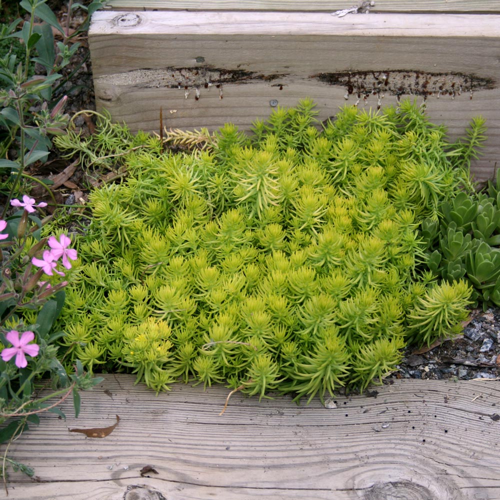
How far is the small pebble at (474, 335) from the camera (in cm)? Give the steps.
Edges: (464, 332), (483, 336)
Actual span ~ 1.9 cm
Apparent span = sqrt((483 - 464)**2 + (336 - 332)**2) = 19 px
Focal length ~ 1230 px
Depth = focal length * actual span / apparent span = 1230 * 1.9 / 19 = 123.0 cm
